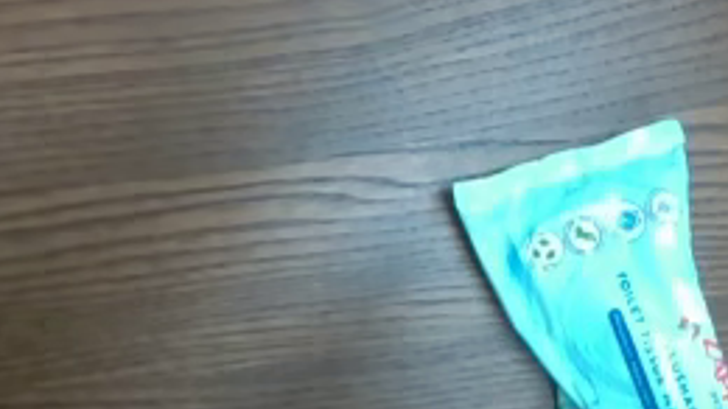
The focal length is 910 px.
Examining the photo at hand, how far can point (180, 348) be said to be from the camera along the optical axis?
33.0 cm

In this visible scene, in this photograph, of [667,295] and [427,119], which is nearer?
[667,295]

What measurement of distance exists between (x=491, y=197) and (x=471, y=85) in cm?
4.3

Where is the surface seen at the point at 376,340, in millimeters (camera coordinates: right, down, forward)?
(5, 50, 335)

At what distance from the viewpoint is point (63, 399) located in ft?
1.074

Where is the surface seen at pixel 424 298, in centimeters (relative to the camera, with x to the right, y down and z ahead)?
(2.3, 3.5, 33.6)

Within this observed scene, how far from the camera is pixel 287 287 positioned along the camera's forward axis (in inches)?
13.11

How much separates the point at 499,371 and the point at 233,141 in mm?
129

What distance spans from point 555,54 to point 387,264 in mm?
102

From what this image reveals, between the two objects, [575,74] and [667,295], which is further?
[575,74]

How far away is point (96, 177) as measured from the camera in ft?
1.081

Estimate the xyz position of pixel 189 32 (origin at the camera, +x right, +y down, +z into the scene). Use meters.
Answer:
(-0.063, -0.062, 0.333)

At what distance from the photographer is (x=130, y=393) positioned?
32.9 centimetres

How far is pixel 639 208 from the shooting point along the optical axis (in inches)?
12.55

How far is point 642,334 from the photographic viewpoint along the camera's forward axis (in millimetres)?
315

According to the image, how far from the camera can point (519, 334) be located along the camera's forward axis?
1.109 feet

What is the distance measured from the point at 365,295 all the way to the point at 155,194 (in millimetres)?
84

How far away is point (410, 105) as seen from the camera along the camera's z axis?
1.107 feet

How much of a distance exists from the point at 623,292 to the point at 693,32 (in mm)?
108

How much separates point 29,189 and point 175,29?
0.252ft
